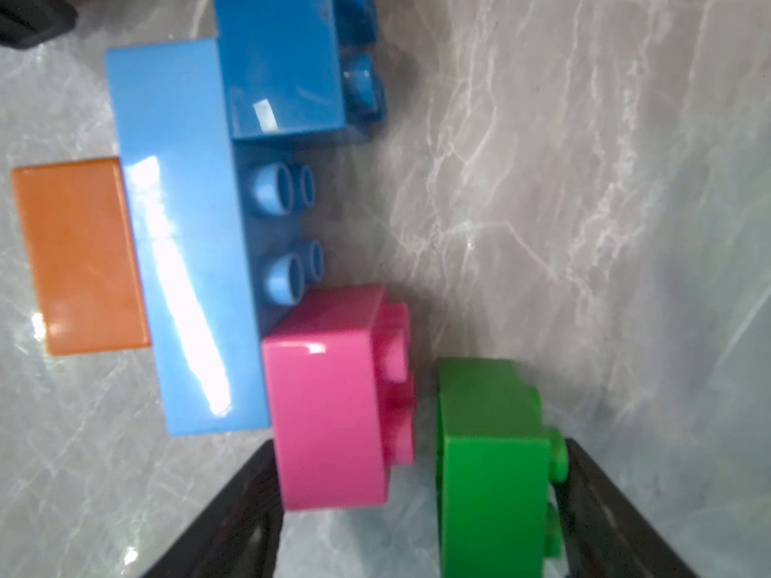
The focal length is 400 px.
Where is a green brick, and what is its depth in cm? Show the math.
Location: (488, 471)
Edges: (437, 478), (566, 478)
Size in pixels = 566 − 437 = 129 px
Real size ≈ 2.5 cm
Depth = focal length × real size ÷ size in pixels = 400 × 2.5 ÷ 129 = 7.8 cm
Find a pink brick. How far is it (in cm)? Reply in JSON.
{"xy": [330, 397], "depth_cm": 7.2}
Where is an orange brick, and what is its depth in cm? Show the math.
Location: (80, 255)
Edges: (30, 267), (133, 249)
Size in pixels = √((133 − 30)² + (267 − 249)²) = 105 px
Real size ≈ 1.9 cm
Depth = focal length × real size ÷ size in pixels = 400 × 1.9 ÷ 105 = 7.2 cm
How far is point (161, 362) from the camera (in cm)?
7.2
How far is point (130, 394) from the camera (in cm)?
10.6
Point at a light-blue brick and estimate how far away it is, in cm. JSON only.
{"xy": [183, 235], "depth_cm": 6.9}
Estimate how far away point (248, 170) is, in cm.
7.1
